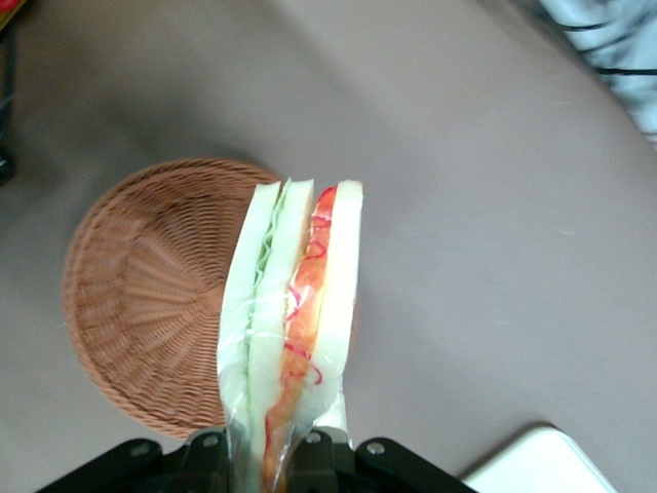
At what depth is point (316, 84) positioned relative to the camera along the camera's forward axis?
1.359 ft

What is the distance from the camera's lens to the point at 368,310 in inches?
17.73

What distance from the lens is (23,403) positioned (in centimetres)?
47.2

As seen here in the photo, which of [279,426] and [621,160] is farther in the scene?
[621,160]

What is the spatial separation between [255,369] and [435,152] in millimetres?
352

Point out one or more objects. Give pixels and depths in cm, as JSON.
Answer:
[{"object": "sandwich", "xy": [293, 329], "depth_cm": 14.0}, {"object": "basket", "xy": [145, 309], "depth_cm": 44.0}]

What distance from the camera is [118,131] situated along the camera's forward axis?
1.388 feet

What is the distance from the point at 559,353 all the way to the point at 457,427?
147 millimetres

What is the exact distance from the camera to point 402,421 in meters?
0.47

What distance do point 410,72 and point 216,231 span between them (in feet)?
0.87

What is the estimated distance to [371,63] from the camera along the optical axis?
41.0cm

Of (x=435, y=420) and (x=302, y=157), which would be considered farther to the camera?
(x=435, y=420)

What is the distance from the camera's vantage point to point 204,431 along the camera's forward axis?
4.59 inches

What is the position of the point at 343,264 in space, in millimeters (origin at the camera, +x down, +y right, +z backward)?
(5, 5, -155)

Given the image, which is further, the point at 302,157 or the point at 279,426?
the point at 302,157

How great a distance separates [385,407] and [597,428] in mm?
253

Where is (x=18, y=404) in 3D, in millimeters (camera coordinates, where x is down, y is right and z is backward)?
(181, -372, -472)

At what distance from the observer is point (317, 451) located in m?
0.11
